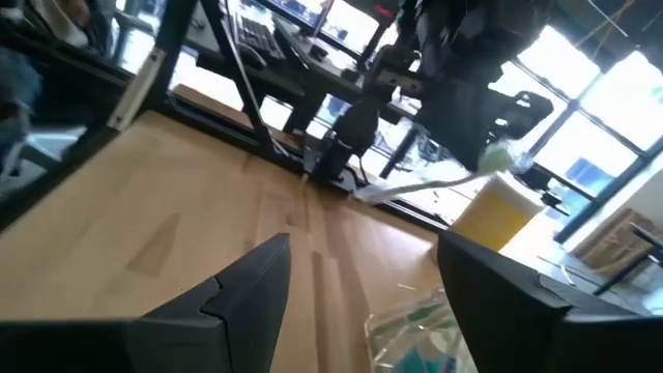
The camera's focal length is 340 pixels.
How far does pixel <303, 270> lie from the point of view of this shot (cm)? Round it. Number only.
46
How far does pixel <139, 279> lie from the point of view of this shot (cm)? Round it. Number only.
32
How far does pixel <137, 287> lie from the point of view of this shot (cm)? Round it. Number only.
31
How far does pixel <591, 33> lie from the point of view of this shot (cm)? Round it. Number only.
328
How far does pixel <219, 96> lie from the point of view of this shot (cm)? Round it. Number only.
75
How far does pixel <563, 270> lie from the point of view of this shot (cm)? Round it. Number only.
357
